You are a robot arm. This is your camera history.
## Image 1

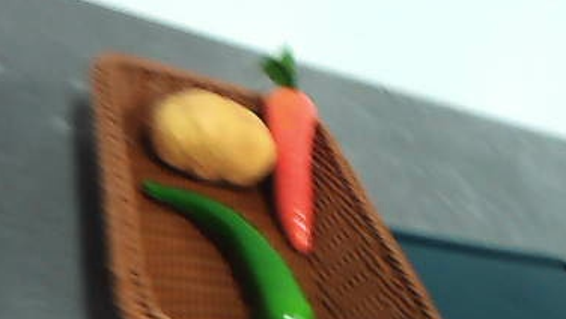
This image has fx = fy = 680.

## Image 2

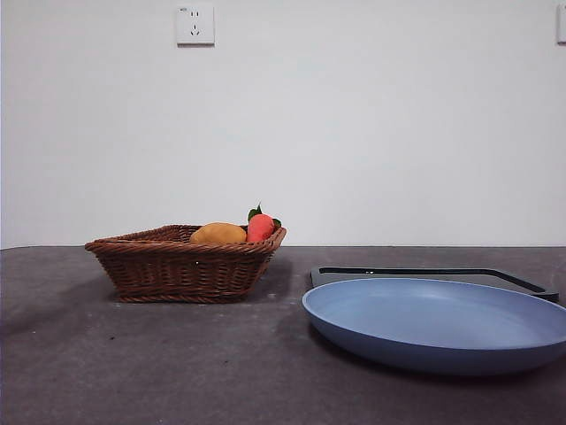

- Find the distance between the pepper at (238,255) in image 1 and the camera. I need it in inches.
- Seen from the camera, the pepper at (238,255) in image 1 lies at a depth of 16.7 inches.
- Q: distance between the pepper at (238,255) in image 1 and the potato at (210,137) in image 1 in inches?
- Measured point to point, the pepper at (238,255) in image 1 and the potato at (210,137) in image 1 are 3.9 inches apart.
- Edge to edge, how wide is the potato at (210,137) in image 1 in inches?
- To grasp the potato at (210,137) in image 1, the gripper must open about 2.5 inches.
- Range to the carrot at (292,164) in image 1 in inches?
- The carrot at (292,164) in image 1 has a depth from the camera of 20.0 inches.
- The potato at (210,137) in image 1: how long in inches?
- The true length of the potato at (210,137) in image 1, not its pixel size, is 3.8 inches.
